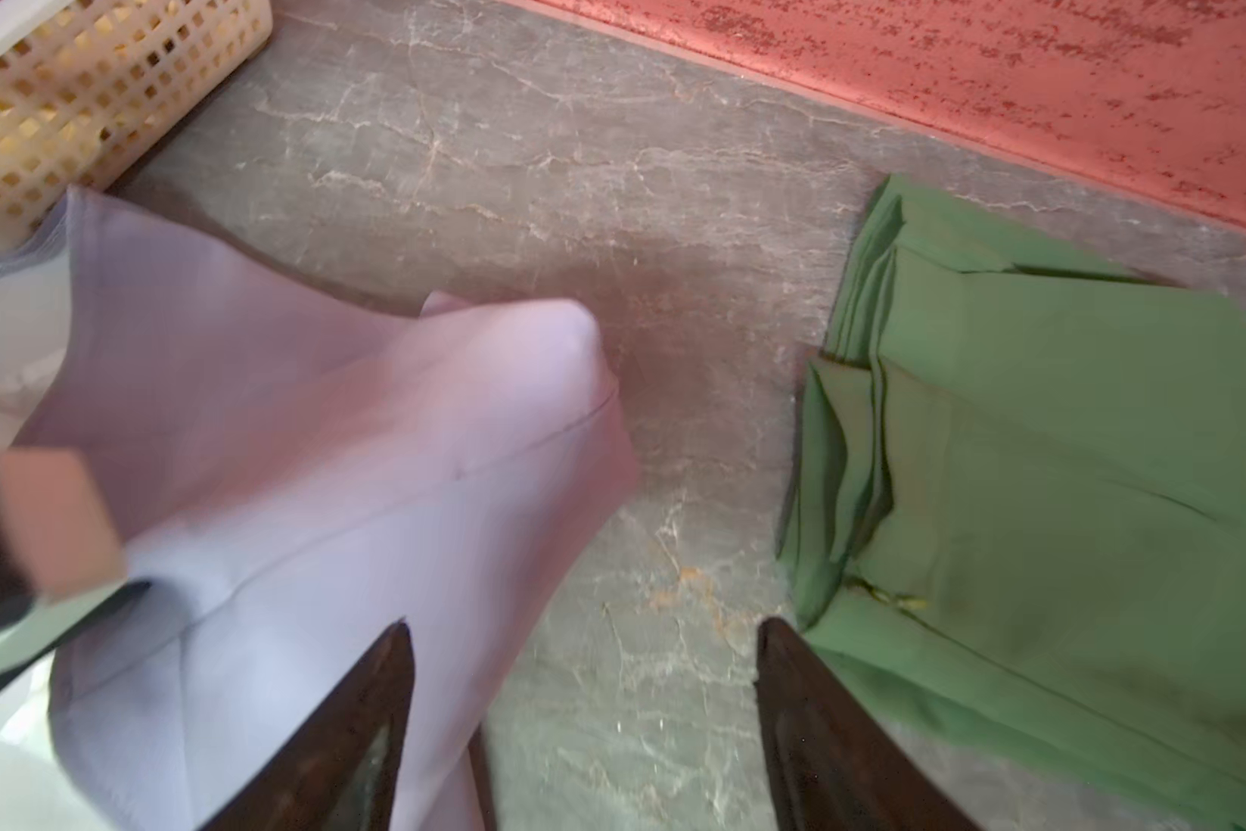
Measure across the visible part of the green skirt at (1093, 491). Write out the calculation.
Real size ~ 23.3 cm
Endpoints: (1004, 755), (1163, 285)
Size in the image = sqrt((1163 - 1004)**2 + (755 - 285)**2) = 496 px
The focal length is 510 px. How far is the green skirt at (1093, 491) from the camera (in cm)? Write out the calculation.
Depth = focal length * real size / size in the image = 510 * 23.3 / 496 = 24.0 cm
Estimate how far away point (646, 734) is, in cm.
22.0
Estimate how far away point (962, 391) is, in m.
0.249
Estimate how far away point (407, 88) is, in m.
0.325
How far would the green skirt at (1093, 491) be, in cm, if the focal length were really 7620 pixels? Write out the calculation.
Depth = focal length * real size / size in the image = 7620 * 23.3 / 496 = 358.0 cm
